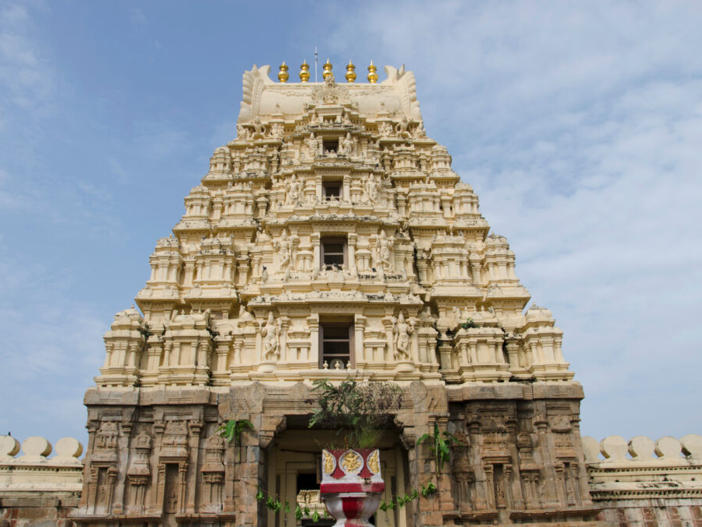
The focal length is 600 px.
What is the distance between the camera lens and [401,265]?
21228 millimetres

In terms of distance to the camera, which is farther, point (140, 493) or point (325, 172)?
point (325, 172)

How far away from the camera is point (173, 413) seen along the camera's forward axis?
17.0 m

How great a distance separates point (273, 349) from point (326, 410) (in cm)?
335

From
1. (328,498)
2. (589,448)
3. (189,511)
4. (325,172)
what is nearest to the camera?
(328,498)

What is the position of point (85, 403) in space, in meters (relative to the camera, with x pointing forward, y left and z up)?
(17.01, 7.50, -3.94)

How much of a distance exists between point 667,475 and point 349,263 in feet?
38.7

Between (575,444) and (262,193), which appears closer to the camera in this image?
(575,444)

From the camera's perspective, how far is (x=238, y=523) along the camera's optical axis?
15.1 meters

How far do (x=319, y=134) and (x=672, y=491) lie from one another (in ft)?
56.9

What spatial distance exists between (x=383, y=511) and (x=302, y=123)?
54.1 feet

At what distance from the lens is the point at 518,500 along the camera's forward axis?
16.5 metres

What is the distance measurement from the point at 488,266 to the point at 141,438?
12754 mm

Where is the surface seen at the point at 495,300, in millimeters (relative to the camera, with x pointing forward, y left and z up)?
(20691, -4908, -1255)

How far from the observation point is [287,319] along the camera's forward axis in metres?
18.6

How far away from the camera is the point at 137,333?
18246 millimetres

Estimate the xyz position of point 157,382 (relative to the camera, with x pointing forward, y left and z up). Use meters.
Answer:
(17.96, 5.78, -3.53)

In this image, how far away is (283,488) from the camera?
61.7ft

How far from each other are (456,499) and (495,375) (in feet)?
12.2

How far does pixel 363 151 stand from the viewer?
2449 cm

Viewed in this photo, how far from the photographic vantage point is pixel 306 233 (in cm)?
2089

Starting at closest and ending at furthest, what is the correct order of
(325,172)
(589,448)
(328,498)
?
1. (328,498)
2. (589,448)
3. (325,172)
